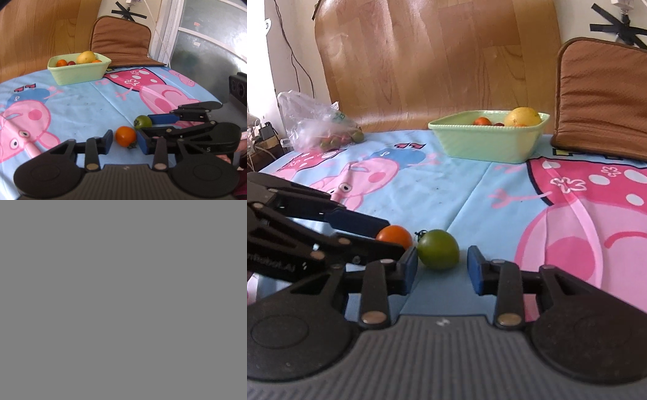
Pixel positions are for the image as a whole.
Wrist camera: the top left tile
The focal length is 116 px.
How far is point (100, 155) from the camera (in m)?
0.14
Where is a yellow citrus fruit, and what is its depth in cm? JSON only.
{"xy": [86, 57], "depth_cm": 32.4}
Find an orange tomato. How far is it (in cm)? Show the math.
Location: (125, 136)
Endpoints: (124, 147), (127, 126)
Apparent size = sqrt((127 - 124)^2 + (147 - 126)^2) = 21 px
Physical size: about 2.9 cm
Depth = focal length * physical size / apparent size = 116 * 2.9 / 21 = 16.0 cm
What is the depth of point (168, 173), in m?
0.05
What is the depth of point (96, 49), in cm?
47.0
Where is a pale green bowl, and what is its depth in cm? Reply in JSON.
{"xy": [80, 73], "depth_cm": 25.7}
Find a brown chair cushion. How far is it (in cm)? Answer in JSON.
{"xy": [122, 41], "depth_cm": 51.7}
